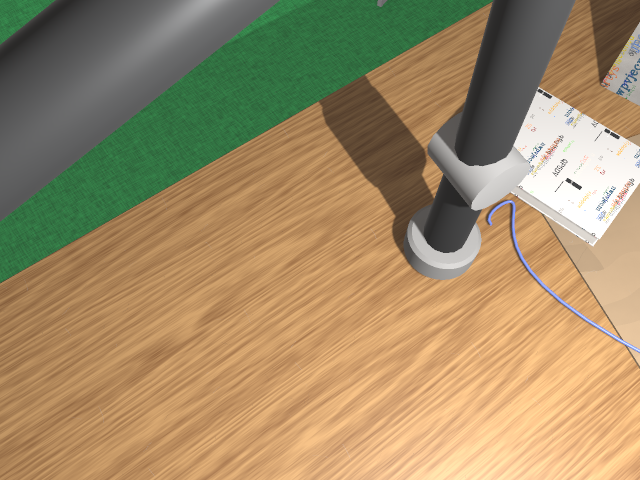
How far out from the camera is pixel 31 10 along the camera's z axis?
6.389ft

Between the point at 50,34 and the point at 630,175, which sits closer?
the point at 50,34

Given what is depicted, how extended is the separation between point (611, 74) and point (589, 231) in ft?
0.744

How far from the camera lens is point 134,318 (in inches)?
24.88

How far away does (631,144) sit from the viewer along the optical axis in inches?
28.41

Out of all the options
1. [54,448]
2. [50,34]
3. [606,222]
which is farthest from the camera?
[606,222]

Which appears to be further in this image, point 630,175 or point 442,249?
point 630,175

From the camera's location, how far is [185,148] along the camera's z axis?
172.6 centimetres

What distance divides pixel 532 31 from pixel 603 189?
387mm

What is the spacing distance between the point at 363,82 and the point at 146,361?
0.420m

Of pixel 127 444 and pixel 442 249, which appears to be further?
pixel 442 249

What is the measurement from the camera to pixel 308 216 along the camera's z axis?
2.267ft

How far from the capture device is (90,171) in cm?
168.4

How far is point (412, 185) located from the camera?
0.713 m

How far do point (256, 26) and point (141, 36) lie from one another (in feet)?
6.049

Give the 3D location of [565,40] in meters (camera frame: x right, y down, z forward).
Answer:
(0.321, -0.261, 0.822)

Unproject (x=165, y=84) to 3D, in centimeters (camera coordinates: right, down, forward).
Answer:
(-5.4, -5.4, 21.9)

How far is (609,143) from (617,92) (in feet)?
0.326

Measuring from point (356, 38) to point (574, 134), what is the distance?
4.314 ft

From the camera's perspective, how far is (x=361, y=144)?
0.737 metres

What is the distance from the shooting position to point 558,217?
68.6cm

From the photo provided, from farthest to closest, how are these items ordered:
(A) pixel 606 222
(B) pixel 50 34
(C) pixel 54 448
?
(A) pixel 606 222 > (C) pixel 54 448 > (B) pixel 50 34

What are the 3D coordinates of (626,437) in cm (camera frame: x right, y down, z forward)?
(28.8, 18.6, 59.1)
